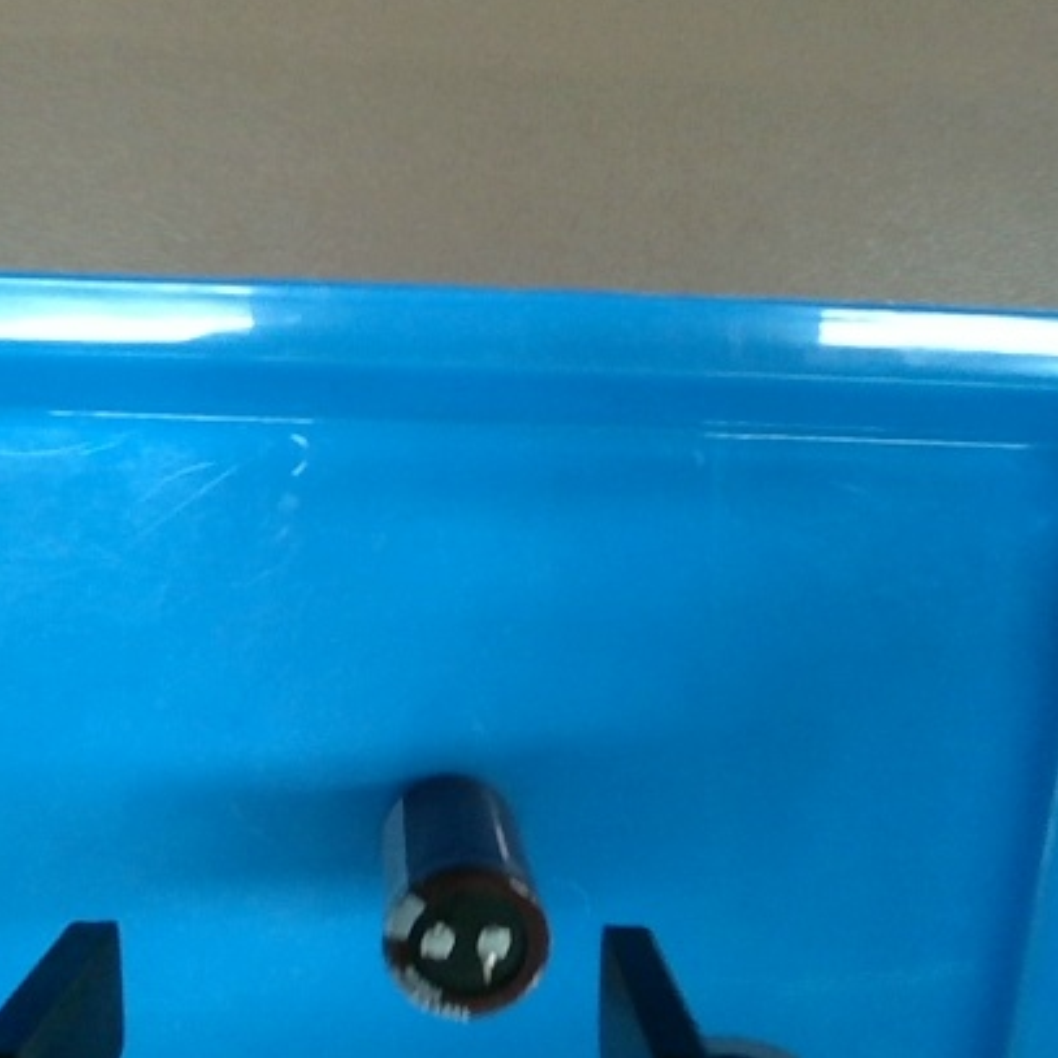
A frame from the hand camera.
Input: How wide does the hand have to open to take the capacitor @ <469, 937>?
Output: I'd estimate 0.026 metres.
Input: Tell me how far into the scene the capacitor @ <469, 937> sits, measured from the camera.
Output: Around 0.176 metres.
Input: Where along the depth axis is the blue tray @ <16, 606>, counting from the camera?
Output: That's 0.211 metres.
Input: I'm wondering how far the capacitor @ <469, 937> is from the blue tray @ <16, 606>.
Output: 0.115 metres
